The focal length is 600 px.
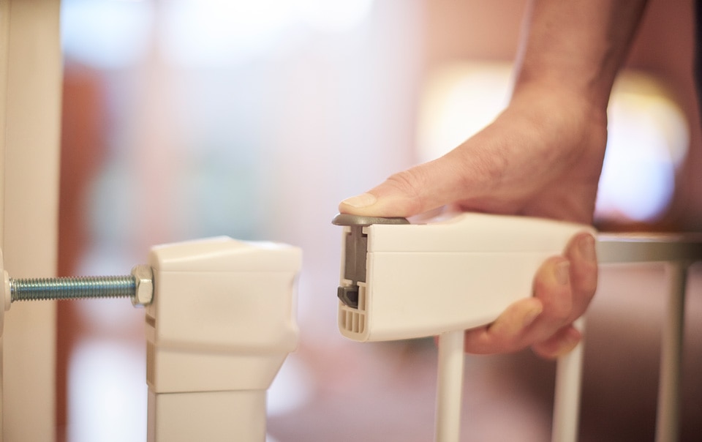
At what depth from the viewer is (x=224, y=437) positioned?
0.36 metres

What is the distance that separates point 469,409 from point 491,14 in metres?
1.60

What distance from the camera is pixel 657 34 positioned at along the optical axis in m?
2.15

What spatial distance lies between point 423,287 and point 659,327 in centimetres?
160

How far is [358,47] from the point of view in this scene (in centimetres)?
232

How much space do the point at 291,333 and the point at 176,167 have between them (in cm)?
187

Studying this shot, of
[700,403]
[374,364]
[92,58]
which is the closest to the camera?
[700,403]

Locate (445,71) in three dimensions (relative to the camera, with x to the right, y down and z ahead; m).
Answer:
(0.36, -0.56, 2.27)

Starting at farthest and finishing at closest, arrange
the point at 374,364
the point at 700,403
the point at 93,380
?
the point at 374,364 > the point at 93,380 > the point at 700,403

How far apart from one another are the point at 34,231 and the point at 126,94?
1.88 metres

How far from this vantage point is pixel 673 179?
2.38 meters

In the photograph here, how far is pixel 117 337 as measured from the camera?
6.08 feet

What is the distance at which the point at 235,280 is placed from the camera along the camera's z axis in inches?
13.4

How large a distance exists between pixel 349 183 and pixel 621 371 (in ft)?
3.92

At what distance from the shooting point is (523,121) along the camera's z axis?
0.48m

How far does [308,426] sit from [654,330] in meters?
1.09

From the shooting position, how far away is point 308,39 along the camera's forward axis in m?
2.30

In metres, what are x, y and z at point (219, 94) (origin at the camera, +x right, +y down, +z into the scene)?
(-0.49, -0.47, 2.24)

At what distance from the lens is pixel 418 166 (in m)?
0.39

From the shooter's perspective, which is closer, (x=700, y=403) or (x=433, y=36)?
(x=700, y=403)

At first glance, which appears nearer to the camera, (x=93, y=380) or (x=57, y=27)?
(x=57, y=27)

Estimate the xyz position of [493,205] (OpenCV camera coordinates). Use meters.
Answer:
(0.12, -0.01, 0.50)

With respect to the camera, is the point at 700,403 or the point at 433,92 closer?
the point at 700,403
